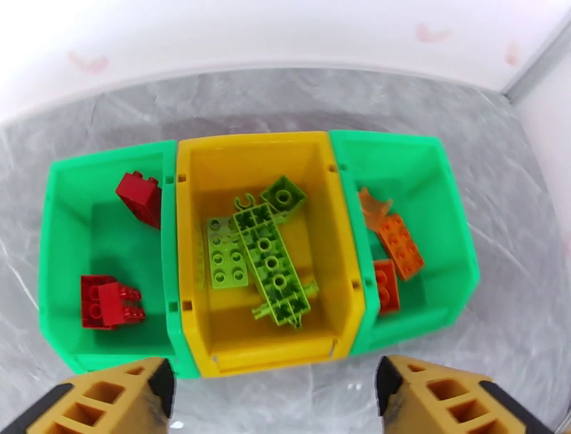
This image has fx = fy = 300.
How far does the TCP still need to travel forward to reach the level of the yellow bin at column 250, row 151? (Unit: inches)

6.9

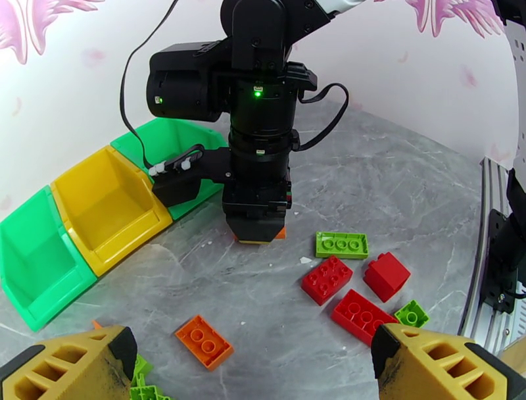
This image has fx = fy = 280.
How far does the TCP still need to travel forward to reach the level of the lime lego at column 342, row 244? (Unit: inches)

8.1

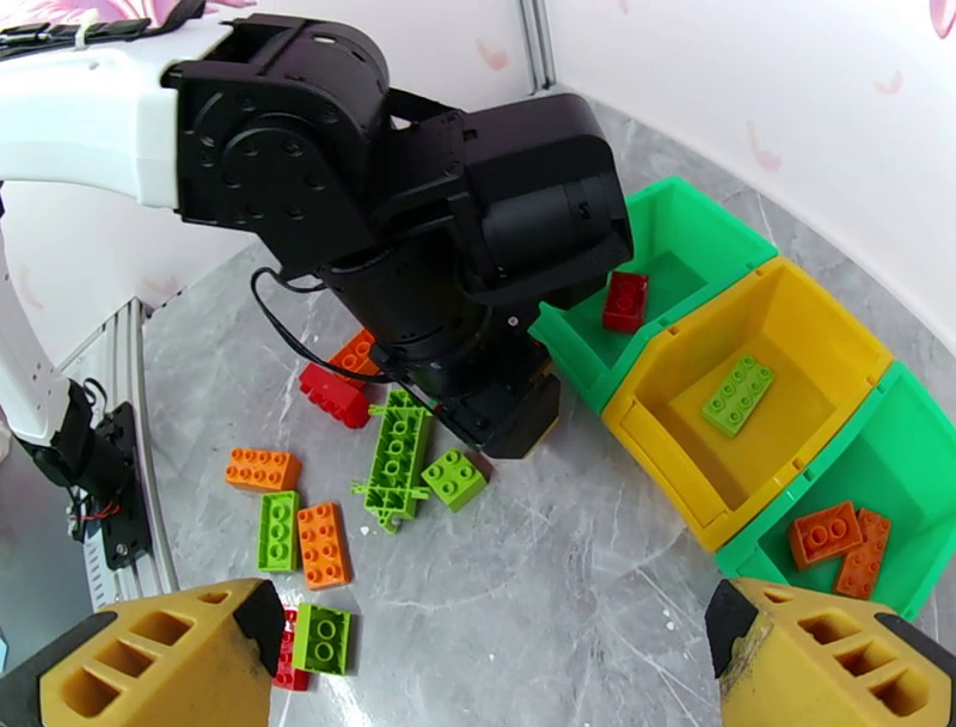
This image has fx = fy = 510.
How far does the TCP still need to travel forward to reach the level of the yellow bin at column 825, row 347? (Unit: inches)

8.8

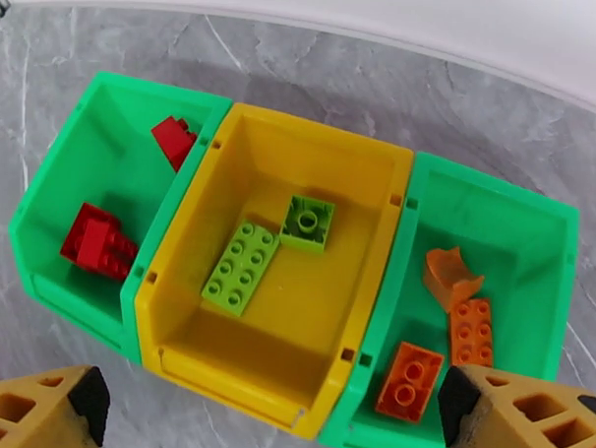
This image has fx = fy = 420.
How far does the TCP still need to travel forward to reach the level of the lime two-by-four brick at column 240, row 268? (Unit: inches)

6.7

